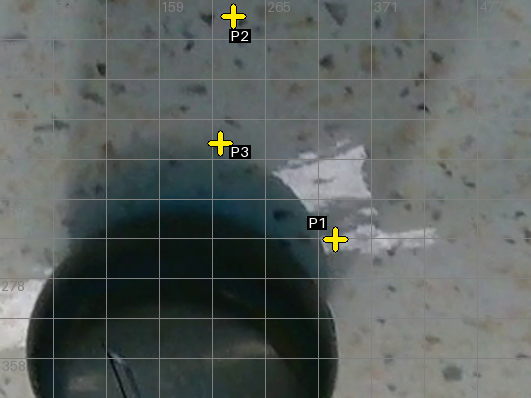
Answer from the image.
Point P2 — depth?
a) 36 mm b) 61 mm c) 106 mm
c) 106 mm
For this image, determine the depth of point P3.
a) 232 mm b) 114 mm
b) 114 mm
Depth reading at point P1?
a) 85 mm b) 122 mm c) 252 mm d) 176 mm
b) 122 mm
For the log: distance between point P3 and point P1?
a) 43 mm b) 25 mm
b) 25 mm
